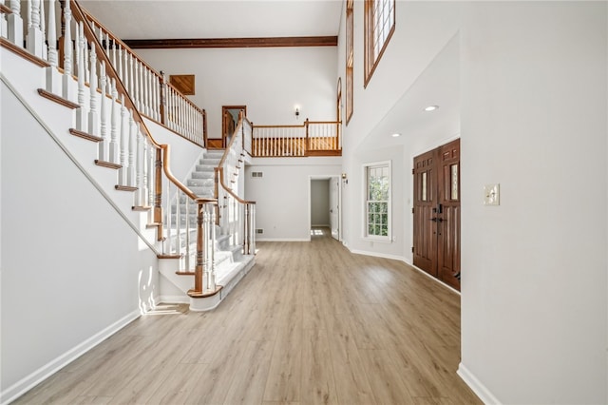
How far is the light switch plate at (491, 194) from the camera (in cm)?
139.9
